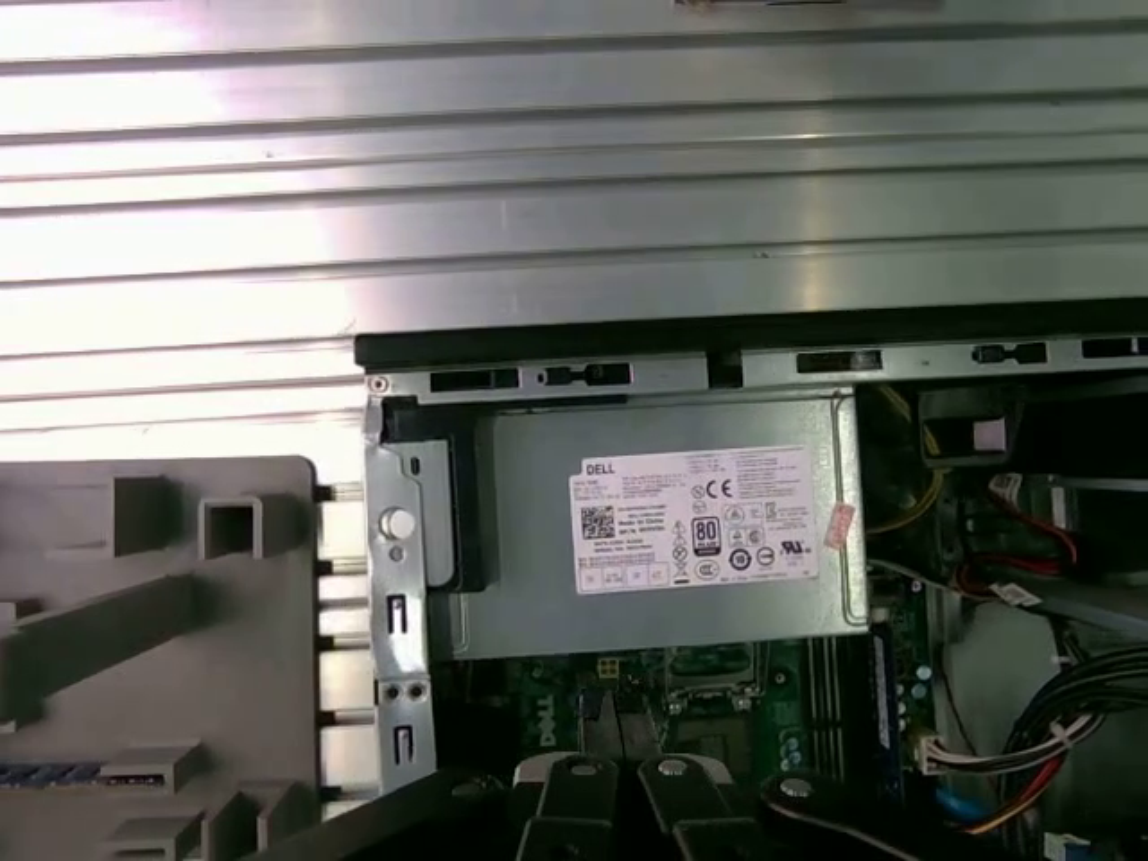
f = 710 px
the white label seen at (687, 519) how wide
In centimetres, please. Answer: 4.3 centimeters
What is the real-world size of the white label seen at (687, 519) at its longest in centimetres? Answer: 7.7 centimeters
